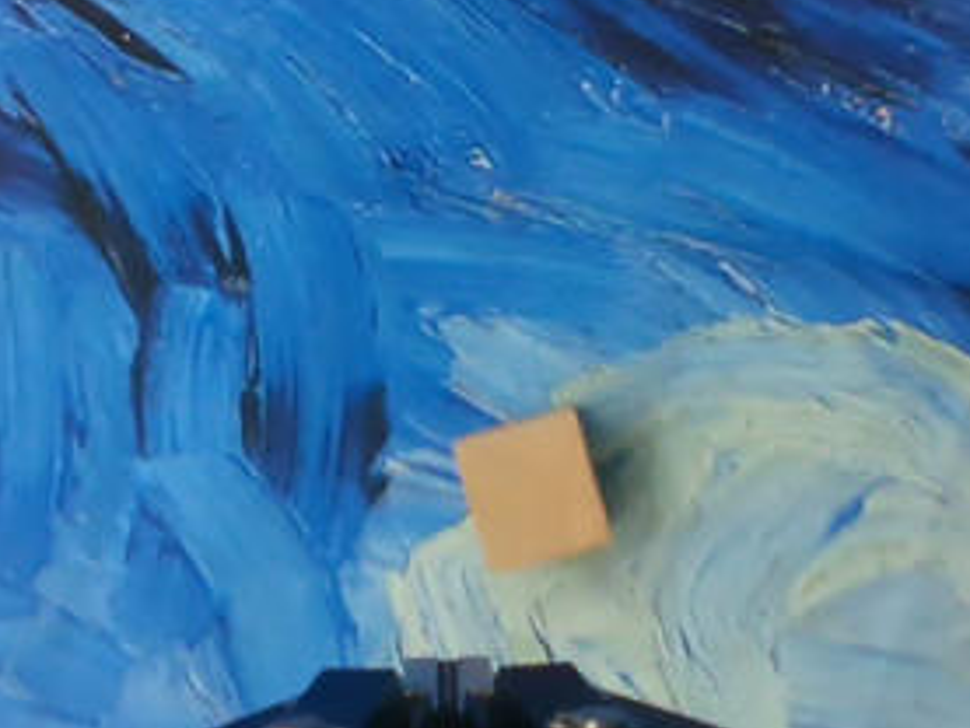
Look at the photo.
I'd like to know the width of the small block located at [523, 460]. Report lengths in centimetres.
3.0 centimetres
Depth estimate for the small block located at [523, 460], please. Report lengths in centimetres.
35.9 centimetres
